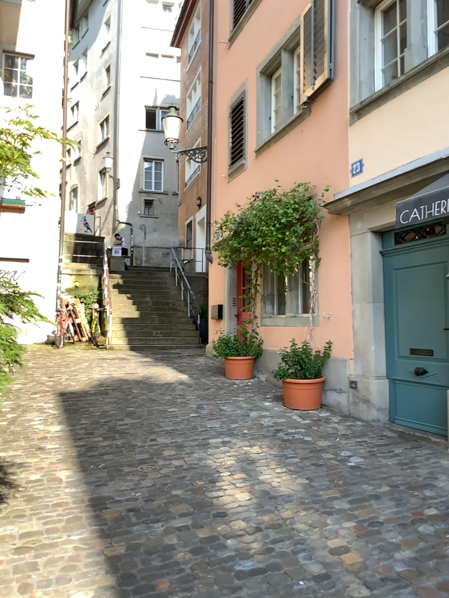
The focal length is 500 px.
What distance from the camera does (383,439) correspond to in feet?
15.0

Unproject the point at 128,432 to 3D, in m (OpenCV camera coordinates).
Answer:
(-0.92, 1.29, 4.73)

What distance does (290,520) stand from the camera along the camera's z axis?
116 inches

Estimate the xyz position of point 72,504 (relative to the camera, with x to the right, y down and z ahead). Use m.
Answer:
(-0.98, 1.33, 3.17)

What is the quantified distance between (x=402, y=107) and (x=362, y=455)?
3.28 m

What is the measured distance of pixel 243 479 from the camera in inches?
142

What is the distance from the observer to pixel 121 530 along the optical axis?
2.85 metres

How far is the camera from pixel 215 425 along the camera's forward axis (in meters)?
4.98

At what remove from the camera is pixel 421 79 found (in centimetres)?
462

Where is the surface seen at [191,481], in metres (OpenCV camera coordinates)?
(-0.24, 1.32, 3.56)

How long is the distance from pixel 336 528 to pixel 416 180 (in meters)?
3.15

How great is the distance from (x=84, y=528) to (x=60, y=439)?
69.9 inches

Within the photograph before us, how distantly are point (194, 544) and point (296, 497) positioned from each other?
34.3 inches

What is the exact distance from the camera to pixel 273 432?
4.76 metres

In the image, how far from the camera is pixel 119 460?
398cm

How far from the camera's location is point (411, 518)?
9.76 feet
